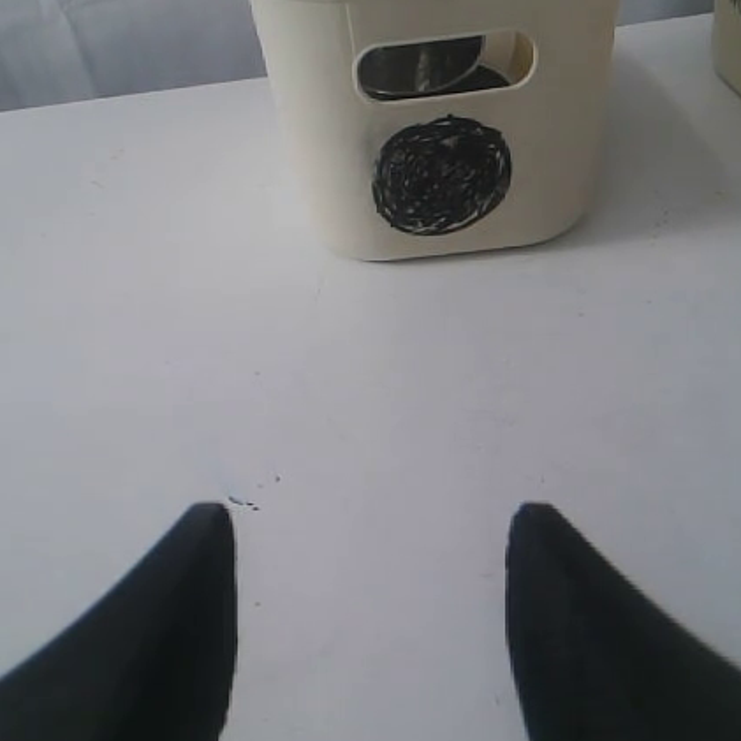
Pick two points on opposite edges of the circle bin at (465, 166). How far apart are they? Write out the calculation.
True span ≈ 14.4 cm
Opposite edges: (277, 105), (604, 105)
Span in pixels = 604 - 277 = 327 px
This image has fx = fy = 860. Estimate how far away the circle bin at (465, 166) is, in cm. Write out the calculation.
Depth = focal length * true span / span in pixels = 860 * 14.4 / 327 = 37.9 cm
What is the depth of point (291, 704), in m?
0.25
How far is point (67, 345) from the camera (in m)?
0.42
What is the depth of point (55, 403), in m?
0.38
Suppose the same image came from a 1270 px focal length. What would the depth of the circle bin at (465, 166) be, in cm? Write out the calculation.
Depth = focal length * true span / span in pixels = 1270 * 14.4 / 327 = 55.9 cm
